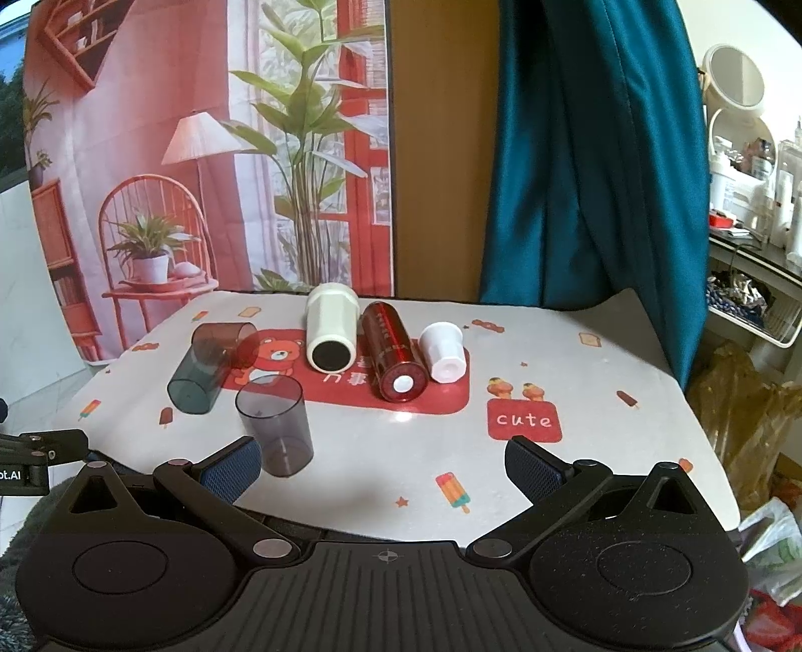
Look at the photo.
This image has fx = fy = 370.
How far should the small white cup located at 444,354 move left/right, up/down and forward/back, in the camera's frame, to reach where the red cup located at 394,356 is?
left: 6.7 cm / down: 0.3 cm / back: 2.1 cm
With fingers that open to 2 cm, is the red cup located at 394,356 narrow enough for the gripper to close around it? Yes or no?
no
